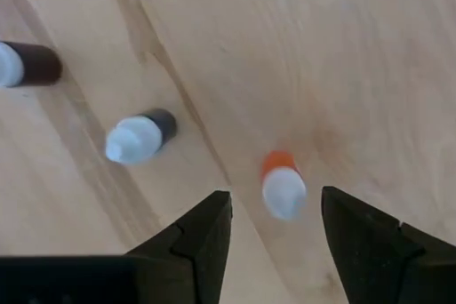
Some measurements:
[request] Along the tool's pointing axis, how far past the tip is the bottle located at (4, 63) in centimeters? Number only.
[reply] 1.8
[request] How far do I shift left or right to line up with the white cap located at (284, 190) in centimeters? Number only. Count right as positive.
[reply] 0.4
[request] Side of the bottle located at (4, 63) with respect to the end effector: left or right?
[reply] left
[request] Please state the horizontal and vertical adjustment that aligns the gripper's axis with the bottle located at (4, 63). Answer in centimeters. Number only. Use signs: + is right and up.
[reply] [-10.5, 4.8]
